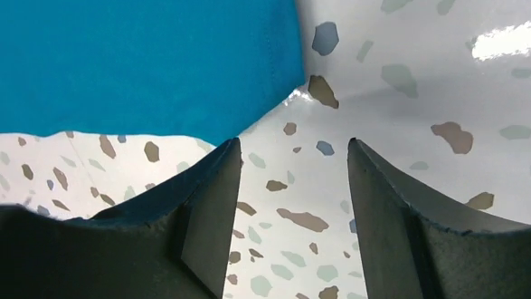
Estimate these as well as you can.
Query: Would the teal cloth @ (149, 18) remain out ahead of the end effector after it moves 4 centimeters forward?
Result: Yes
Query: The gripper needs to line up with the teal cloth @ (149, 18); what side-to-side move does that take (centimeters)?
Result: Left 7.6 centimeters
